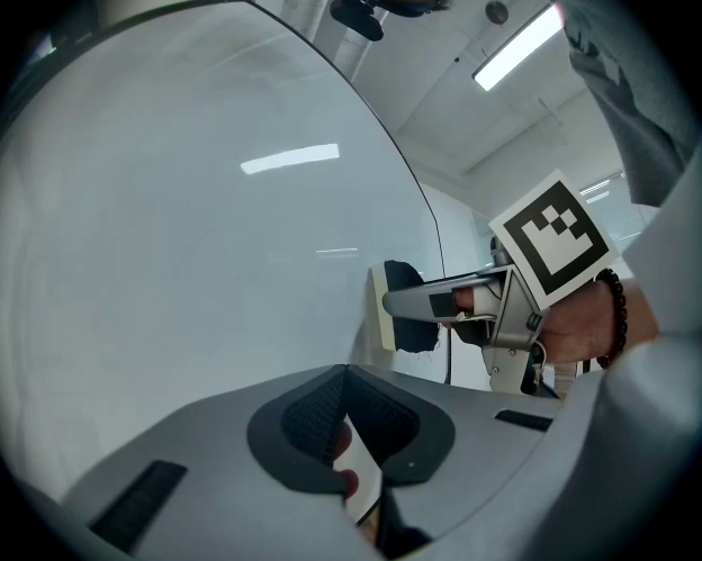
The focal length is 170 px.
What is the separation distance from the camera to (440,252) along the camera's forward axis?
0.905 meters

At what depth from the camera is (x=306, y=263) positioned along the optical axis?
130 millimetres

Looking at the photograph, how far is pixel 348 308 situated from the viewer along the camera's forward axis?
16.5 cm

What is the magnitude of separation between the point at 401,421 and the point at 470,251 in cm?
210.8

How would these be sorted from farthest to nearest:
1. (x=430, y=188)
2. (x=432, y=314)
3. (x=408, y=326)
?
(x=430, y=188) > (x=408, y=326) > (x=432, y=314)

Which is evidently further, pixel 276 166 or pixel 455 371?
pixel 455 371

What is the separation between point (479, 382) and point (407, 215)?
5.601ft

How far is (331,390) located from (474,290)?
0.410 ft

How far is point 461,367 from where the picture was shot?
106.0 cm

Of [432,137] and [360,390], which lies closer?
[360,390]

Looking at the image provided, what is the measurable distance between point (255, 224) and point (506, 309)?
0.184 m

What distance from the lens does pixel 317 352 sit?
0.127 m

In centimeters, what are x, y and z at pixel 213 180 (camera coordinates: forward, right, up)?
(7.6, -8.2, 6.0)

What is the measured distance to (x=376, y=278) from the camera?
202mm

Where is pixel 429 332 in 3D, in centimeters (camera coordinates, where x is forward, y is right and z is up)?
(18.2, 9.0, -6.0)

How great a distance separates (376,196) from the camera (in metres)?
0.261

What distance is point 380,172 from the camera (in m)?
0.300

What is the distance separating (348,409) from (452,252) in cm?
172.9

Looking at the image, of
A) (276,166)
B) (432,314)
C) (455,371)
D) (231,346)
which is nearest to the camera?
(231,346)

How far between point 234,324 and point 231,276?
2.7 cm

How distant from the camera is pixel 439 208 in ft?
5.188

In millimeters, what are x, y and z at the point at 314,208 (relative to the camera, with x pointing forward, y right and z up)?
(143, -33, 65)
